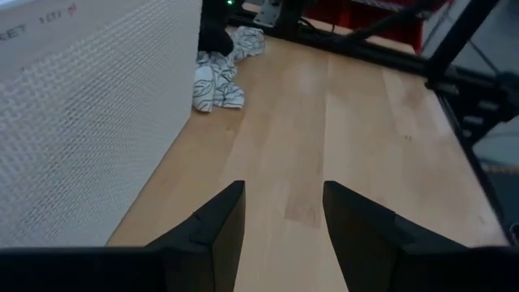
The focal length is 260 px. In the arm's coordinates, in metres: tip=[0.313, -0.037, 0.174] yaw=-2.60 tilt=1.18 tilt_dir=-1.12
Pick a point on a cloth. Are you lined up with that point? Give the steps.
Cloth: pixel (216, 92)
Where the gripper would land if lowered vertically: below the image
Gap right in the image ≈ -0.051 m
Gap up in the image ≈ 0.287 m
Image right, in the arm's axes = (cos(yaw), sin(yaw)) = (cos(-2.60), sin(-2.60)) = (-0.857, -0.516)
Image up, in the arm's axes = (-sin(yaw), cos(yaw)) = (0.516, -0.857)
Move = gap right × image right + gap up × image up = -0.051 × (-0.857, -0.516) + 0.287 × (0.516, -0.857) = (0.192, -0.220) m
New position = tip + move = (0.313, -0.037) + (0.192, -0.220) = (0.505, -0.257) m
Distance to move = √(0.192² + (-0.220)²) = 0.292 m
Lined up (within 0.02 m)? 0.292 ≥ 0.02, so no
